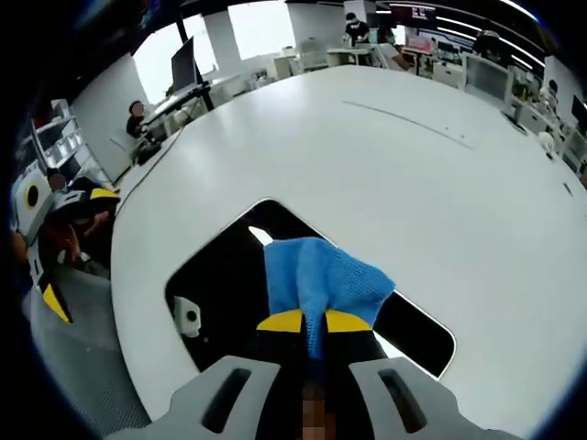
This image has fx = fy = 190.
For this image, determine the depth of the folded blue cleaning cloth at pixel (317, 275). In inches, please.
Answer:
4.6 in.
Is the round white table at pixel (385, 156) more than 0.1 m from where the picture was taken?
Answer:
Yes.
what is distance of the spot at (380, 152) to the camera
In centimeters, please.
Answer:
23.4 cm.
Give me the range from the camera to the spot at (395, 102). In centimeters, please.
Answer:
35.3 cm.
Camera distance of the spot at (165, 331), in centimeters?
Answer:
13.3 cm.
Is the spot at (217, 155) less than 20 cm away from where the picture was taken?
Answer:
No.
